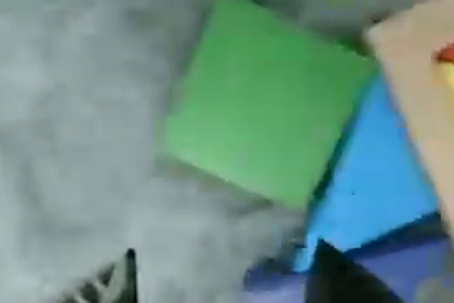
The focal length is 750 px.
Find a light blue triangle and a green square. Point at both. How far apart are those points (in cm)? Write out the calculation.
Light blue triangle: at (378, 192), depth ≈ 16.4 cm
Green square: at (266, 94), depth ≈ 15.8 cm
Gap across the image ≈ 3.2 cm
Depth gap = 16.4 - 15.8 = 0.6 cm
Straight-line distance = √(gap across the image² + depth gap²) = √(3.2² + 0.6²) = 3.3 cm
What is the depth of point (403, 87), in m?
0.158
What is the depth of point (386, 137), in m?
0.161
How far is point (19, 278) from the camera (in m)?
0.180
